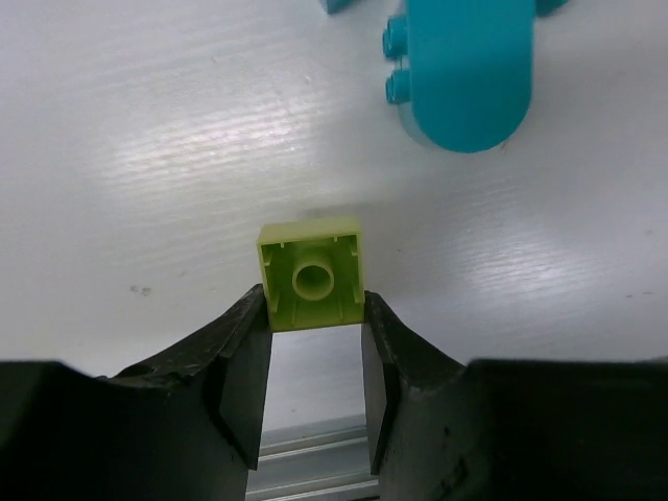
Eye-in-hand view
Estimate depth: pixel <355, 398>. Roughly 0.191 meters from the viewpoint.
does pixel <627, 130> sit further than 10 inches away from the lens no
